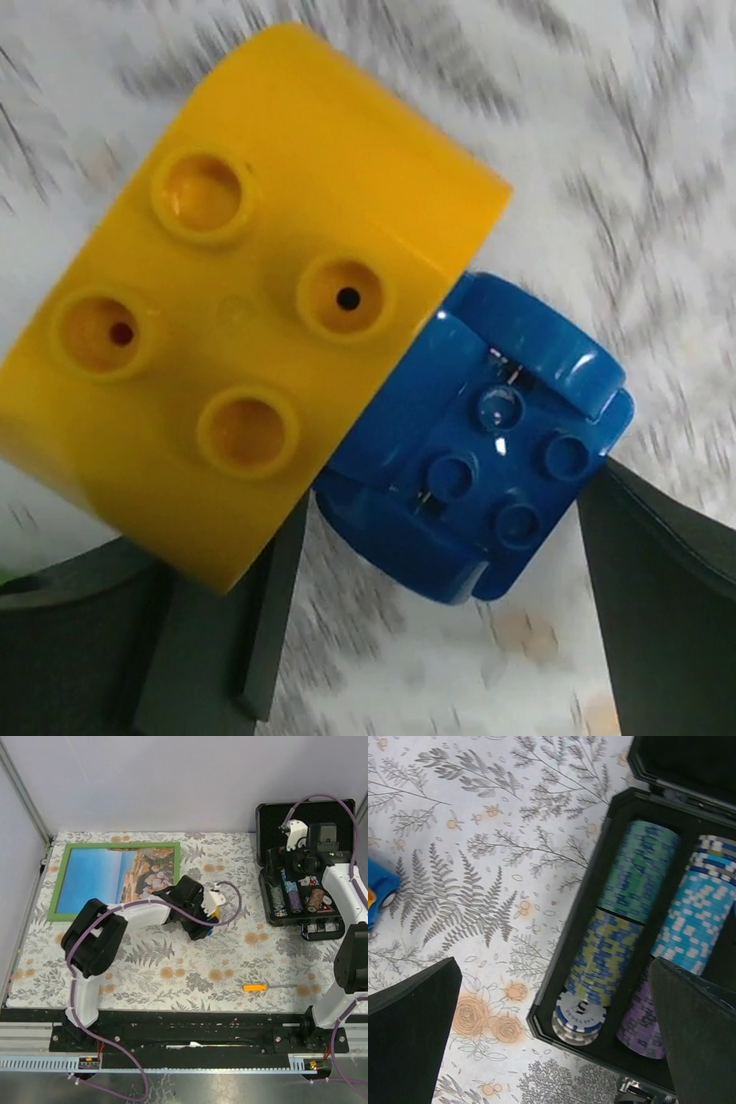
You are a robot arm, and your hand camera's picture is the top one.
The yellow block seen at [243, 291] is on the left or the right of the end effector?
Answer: left
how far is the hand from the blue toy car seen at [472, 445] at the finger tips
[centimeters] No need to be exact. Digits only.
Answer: 4
